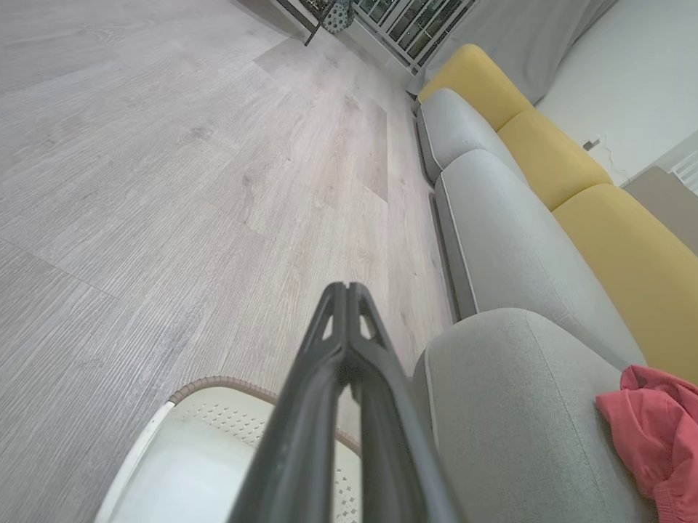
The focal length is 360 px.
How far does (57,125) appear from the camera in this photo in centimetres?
64.0

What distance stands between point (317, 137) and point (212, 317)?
0.933 m

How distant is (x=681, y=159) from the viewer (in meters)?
1.839

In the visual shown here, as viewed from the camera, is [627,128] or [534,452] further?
[627,128]

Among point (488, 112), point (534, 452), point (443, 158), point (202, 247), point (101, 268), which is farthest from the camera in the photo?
point (488, 112)

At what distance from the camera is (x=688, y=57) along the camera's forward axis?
6.736 feet

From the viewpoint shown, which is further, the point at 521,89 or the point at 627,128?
the point at 521,89

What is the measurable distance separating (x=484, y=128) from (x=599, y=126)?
3.049 ft

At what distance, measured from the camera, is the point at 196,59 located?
112.3 cm

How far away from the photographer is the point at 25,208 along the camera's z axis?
52.1cm

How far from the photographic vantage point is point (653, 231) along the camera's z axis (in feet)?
4.533

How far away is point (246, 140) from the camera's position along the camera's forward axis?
3.341 ft

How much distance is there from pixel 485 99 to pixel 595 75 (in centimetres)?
94.5

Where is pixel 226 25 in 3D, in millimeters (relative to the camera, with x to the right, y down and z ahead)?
(-516, -993, 1453)

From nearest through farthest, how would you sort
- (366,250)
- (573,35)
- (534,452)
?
(534,452)
(366,250)
(573,35)

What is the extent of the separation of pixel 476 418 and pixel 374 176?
1096mm

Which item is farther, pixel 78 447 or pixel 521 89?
pixel 521 89

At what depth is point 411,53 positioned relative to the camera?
351.0 centimetres

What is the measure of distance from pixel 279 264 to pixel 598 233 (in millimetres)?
1491

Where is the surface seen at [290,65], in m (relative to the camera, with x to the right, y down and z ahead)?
(-0.280, -0.938, 1.663)

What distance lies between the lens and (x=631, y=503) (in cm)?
41.9

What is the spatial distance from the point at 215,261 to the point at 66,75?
522 mm

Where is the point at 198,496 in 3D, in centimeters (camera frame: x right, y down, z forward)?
(-16.8, 26.4, 40.3)
